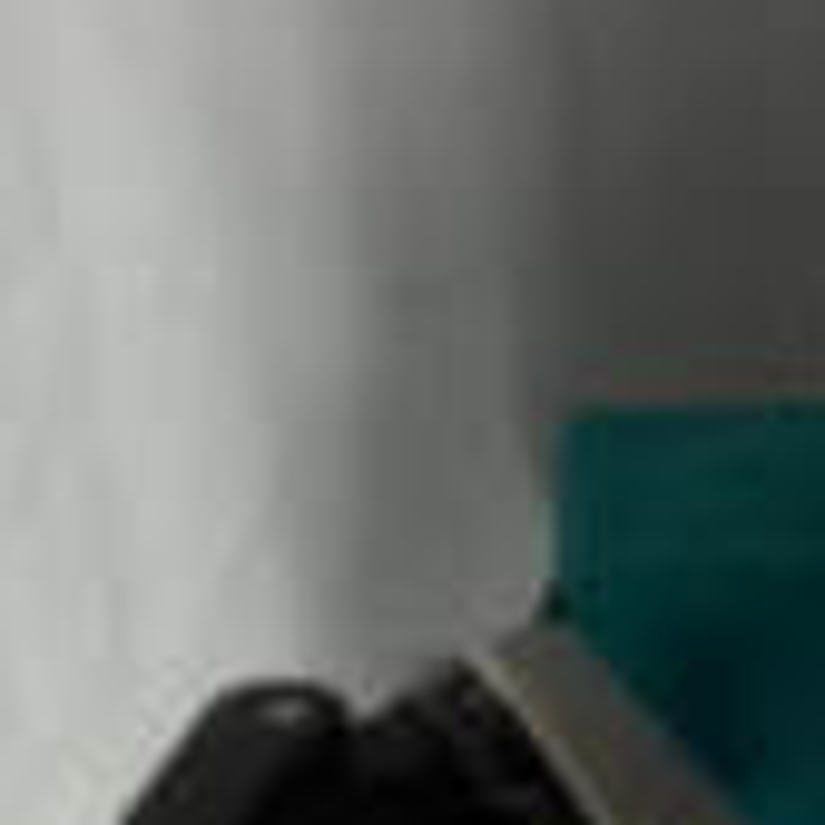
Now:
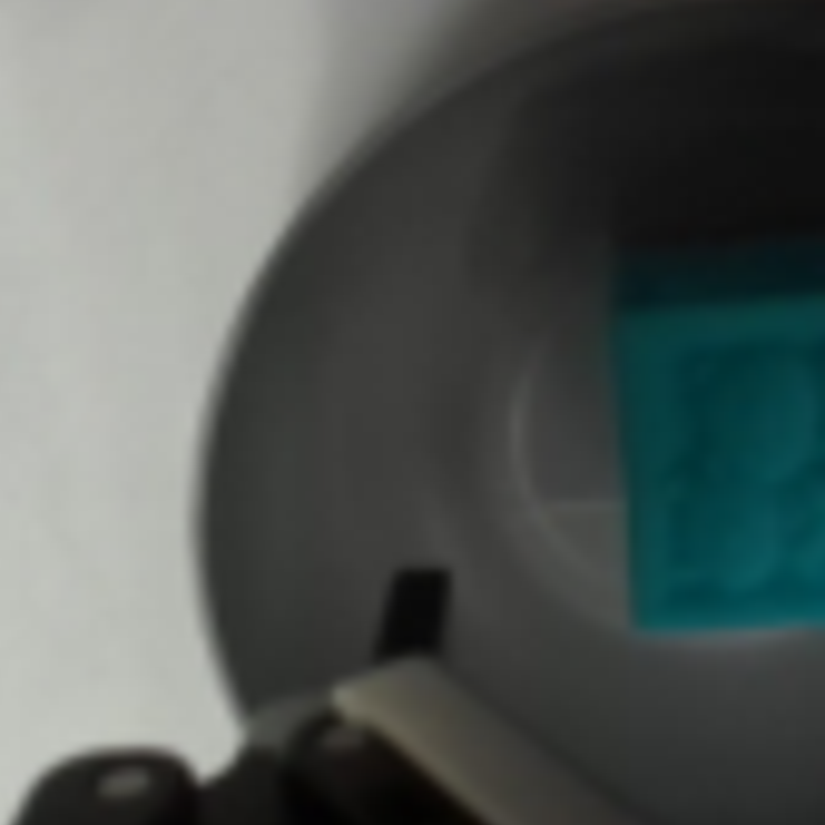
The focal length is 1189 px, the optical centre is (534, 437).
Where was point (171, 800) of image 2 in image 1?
on the gripper
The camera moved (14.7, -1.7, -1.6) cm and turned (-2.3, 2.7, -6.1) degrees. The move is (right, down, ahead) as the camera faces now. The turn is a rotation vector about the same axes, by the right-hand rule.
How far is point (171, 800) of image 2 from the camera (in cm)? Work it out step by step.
Match in image 1: it moves with the camera, so can't triangulate
Estimated depth: about 9.9 cm
